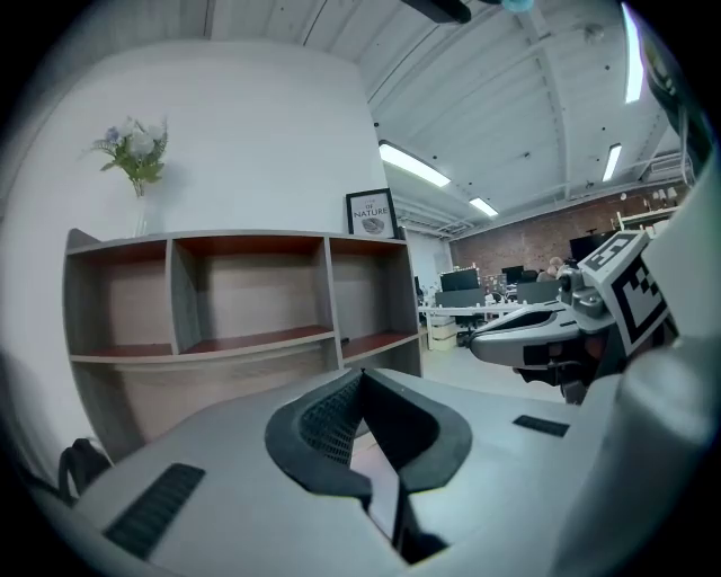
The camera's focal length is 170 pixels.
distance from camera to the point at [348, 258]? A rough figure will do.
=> 53 cm
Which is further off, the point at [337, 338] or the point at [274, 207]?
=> the point at [274, 207]
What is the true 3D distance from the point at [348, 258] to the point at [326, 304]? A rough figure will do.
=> 19 cm
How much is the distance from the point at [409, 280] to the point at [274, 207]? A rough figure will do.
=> 48 cm
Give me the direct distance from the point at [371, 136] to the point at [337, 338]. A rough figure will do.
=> 97 cm
